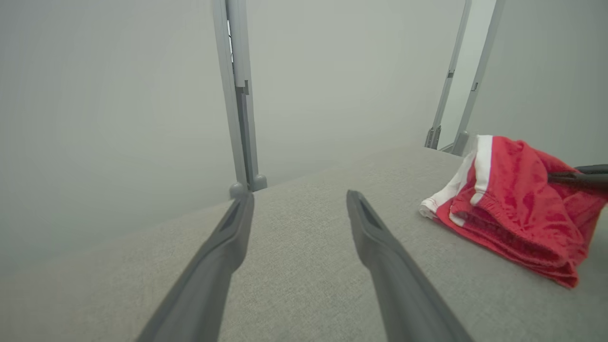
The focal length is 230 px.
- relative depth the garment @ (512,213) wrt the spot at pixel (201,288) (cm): 18.2
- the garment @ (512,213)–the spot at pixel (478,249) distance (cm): 5.2
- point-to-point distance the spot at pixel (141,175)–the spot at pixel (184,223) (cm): 27.5
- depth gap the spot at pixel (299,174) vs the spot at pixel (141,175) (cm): 28.3
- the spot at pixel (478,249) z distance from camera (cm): 25.2
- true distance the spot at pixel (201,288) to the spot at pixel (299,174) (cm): 72.1
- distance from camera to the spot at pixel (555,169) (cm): 26.0
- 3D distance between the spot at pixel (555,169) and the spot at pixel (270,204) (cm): 35.9
